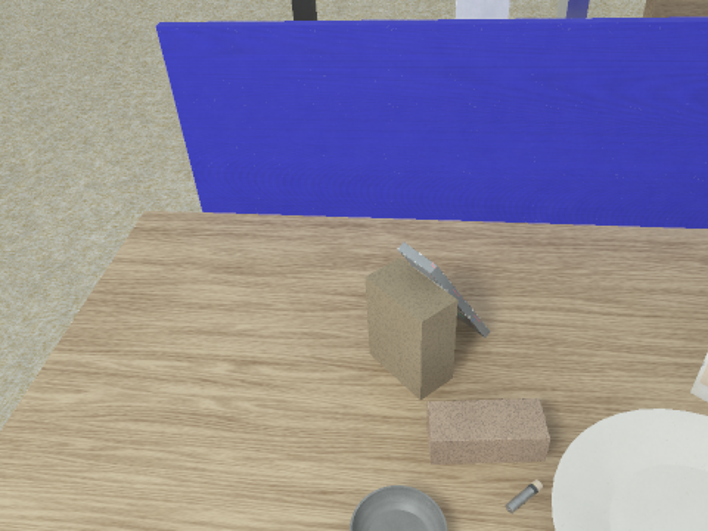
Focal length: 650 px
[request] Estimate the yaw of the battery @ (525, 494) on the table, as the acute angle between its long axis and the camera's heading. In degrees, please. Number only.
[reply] 56
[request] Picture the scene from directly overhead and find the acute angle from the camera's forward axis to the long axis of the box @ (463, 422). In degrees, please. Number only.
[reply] 87
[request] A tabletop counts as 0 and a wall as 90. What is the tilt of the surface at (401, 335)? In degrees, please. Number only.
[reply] 90
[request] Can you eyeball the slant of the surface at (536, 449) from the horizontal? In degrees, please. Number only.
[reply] 90
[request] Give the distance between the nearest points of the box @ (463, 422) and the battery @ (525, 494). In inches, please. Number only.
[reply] 1.0
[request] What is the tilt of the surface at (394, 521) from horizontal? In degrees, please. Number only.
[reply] 0
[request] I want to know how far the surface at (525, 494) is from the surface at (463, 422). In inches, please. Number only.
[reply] 3.6
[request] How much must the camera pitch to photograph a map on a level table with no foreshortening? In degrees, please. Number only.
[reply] 50
